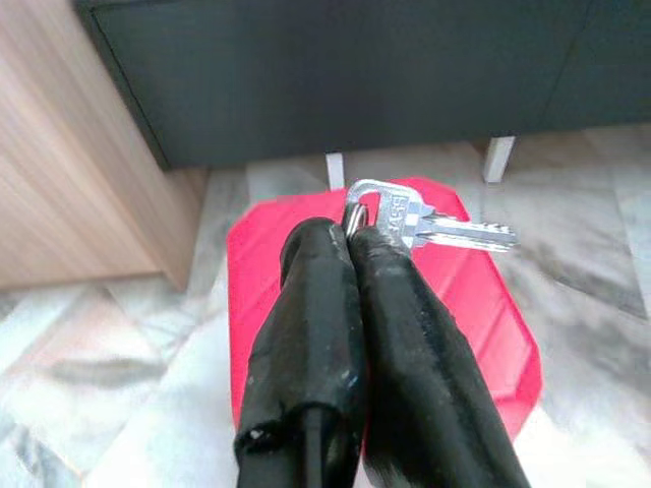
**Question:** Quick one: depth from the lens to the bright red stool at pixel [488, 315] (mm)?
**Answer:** 361

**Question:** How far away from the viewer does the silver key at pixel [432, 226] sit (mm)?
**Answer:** 105

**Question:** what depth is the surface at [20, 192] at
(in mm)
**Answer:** 686

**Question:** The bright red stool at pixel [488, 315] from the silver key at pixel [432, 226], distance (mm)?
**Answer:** 290

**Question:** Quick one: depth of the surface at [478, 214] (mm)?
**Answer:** 1019

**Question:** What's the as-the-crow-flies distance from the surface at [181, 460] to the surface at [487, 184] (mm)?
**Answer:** 938

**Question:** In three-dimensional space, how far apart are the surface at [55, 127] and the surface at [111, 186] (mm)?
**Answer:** 132

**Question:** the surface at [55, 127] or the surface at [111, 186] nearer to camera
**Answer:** surface at [55, 127]

